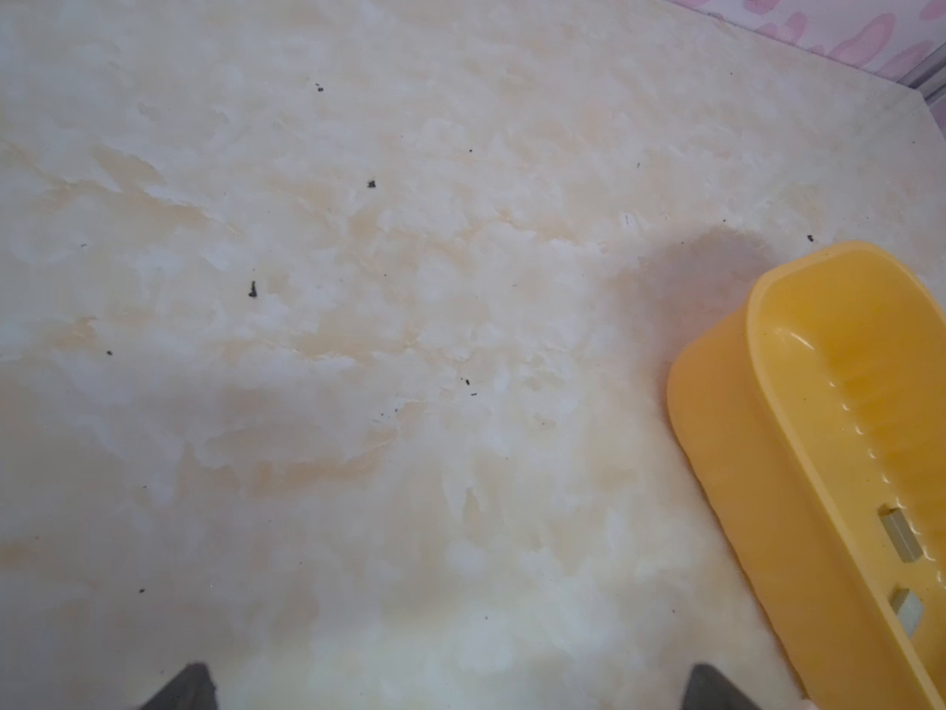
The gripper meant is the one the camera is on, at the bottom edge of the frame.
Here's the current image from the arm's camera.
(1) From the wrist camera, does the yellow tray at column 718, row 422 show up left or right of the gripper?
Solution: Right
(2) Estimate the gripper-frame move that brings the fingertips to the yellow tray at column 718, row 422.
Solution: Right by 12.9 cm, down by 2.4 cm and forward by 14.2 cm
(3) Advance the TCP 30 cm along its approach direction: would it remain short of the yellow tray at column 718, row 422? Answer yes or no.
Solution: No
